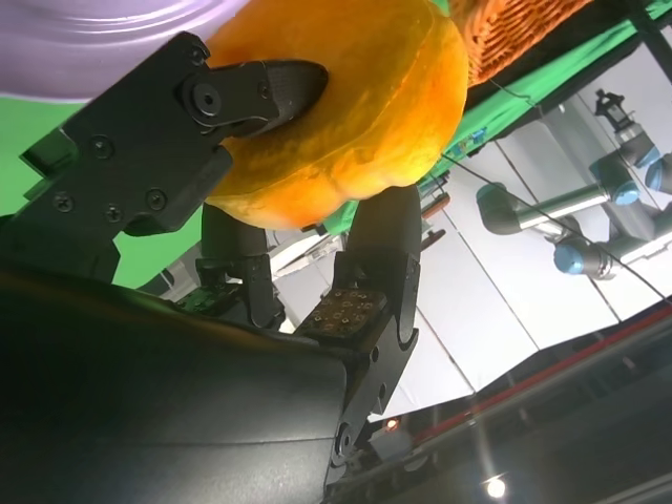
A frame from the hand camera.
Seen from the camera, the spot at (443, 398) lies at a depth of 77.6 inches.
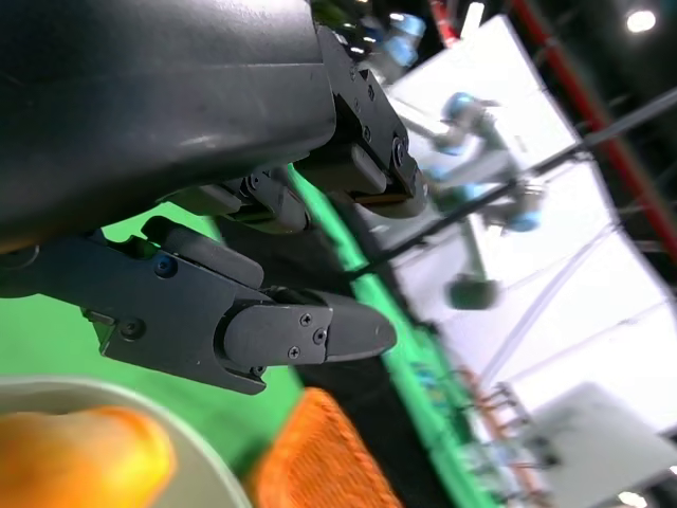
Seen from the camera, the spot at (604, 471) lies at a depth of 44.1 inches.
